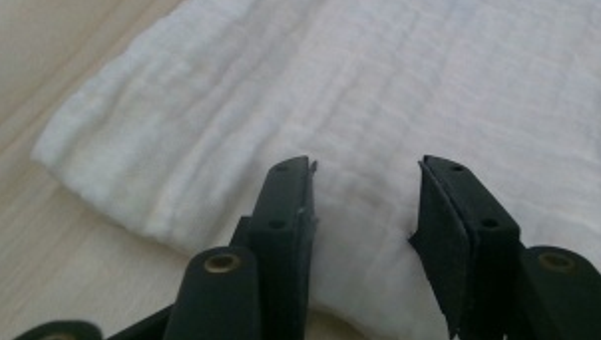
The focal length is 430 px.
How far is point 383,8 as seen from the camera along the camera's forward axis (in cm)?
14.9

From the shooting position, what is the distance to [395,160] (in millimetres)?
124

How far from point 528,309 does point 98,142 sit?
101 mm

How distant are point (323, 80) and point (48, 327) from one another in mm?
96

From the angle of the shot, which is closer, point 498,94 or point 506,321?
point 506,321

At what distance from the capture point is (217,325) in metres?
0.057

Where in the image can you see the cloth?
(420,56)

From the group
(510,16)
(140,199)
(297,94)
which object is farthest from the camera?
(510,16)

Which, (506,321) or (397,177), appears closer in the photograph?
(506,321)

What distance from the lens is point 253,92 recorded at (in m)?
0.127

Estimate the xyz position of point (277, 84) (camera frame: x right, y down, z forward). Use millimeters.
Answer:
(-7, -26, 130)

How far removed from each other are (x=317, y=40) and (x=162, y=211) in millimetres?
72

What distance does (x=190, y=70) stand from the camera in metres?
0.121

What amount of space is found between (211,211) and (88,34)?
0.233 ft

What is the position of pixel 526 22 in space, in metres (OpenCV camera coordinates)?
(0.086, -0.056, 0.158)

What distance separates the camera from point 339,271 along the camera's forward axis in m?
0.100

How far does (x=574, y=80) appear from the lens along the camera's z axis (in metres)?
0.152

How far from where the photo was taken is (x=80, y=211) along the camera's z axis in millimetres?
110
